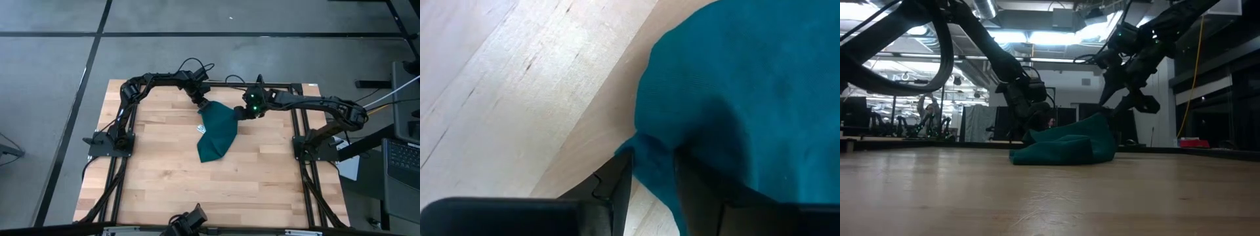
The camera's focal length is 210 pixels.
the towel at <651, 172> observed depth = 10 centimeters
the surface at <664, 141> observed depth = 10 centimeters
the surface at <425, 146> observed depth = 7 centimeters
